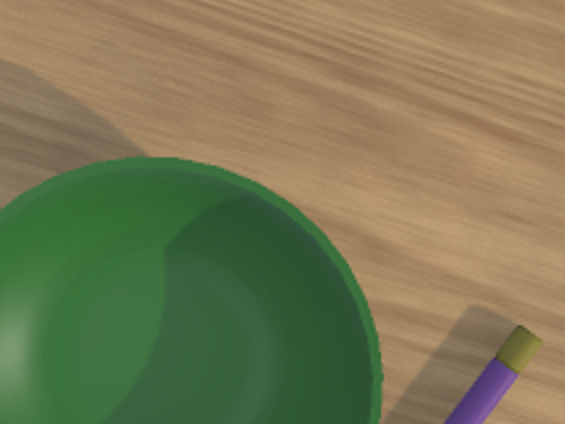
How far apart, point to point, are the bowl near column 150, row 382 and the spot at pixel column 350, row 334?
2.7 in
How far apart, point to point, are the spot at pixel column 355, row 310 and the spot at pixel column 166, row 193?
2.5 in
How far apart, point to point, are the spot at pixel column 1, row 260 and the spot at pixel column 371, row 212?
4.5 in
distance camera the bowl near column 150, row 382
10.8 in
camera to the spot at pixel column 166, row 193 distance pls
10.0 in
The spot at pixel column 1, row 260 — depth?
9.9 in
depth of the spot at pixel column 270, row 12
10.6 in
